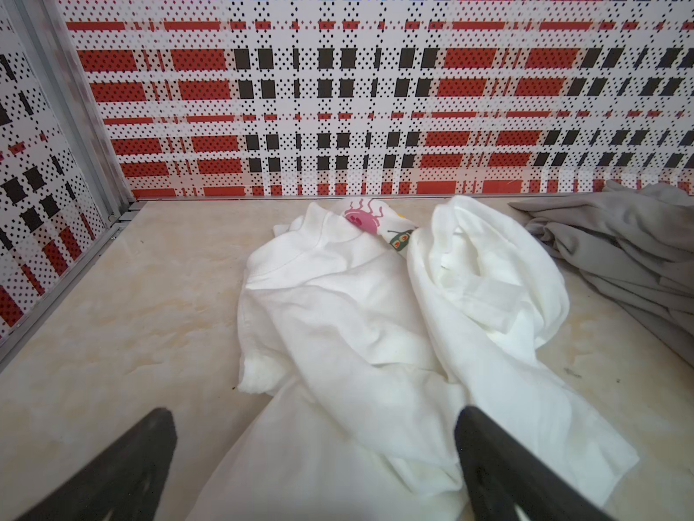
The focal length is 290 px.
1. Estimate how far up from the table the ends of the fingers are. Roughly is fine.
Approximately 108 mm
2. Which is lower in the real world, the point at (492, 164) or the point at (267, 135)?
The point at (492, 164)
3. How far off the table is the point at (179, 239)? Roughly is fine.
Approximately 0 mm
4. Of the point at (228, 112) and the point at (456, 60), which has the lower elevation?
The point at (228, 112)
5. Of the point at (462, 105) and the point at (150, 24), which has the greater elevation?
The point at (150, 24)
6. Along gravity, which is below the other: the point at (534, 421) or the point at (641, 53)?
The point at (534, 421)
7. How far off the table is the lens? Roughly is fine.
Approximately 206 mm
